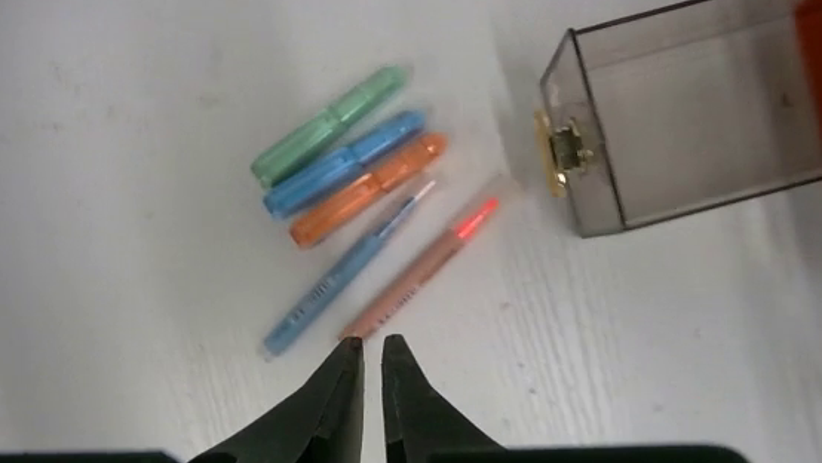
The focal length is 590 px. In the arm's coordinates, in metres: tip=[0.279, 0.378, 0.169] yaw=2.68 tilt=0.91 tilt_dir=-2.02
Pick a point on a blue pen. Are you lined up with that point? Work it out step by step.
Blue pen: pixel (347, 269)
Where the gripper would land if lowered vertically: (389, 322)
Error right in the image ≈ -0.020 m
Error up in the image ≈ 0.026 m
Image right, in the arm's axes = (cos(yaw), sin(yaw)) = (cos(2.68), sin(2.68)) = (-0.895, 0.445)
Image up, in the arm's axes = (-sin(yaw), cos(yaw)) = (-0.445, -0.895)
Move = error right × image right + error up × image up = -0.020 × (-0.895, 0.445) + 0.026 × (-0.445, -0.895) = (0.006, -0.032) m
Goal = tip + move = (0.279, 0.378) + (0.006, -0.032) = (0.285, 0.346) m
Length of the move = √(0.006² + (-0.032)²) = 0.033 m
Lined up (within 0.02 m)? 0.033 ≥ 0.02, so no
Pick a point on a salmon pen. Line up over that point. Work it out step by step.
Salmon pen: pixel (422, 276)
Where the gripper would land if lowered vertically: (389, 322)
Error right in the image ≈ 0.016 m
Error up in the image ≈ 0.022 m
Image right, in the arm's axes = (cos(yaw), sin(yaw)) = (cos(2.68), sin(2.68)) = (-0.895, 0.445)
Image up, in the arm's axes = (-sin(yaw), cos(yaw)) = (-0.445, -0.895)
Move = error right × image right + error up × image up = 0.016 × (-0.895, 0.445) + 0.022 × (-0.445, -0.895) = (-0.024, -0.013) m
Goal = tip + move = (0.279, 0.378) + (-0.024, -0.013) = (0.255, 0.365) m
Length of the move = √((-0.024)² + (-0.013)²) = 0.027 m
Lined up to begin with (within 0.02 m)? 0.027 ≥ 0.02, so no
